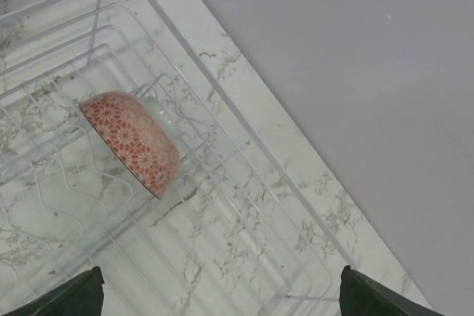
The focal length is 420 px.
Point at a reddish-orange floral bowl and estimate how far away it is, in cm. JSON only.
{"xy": [117, 116], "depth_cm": 35.7}
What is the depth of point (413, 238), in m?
0.608
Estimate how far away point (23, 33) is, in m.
0.458
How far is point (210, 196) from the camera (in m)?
0.523
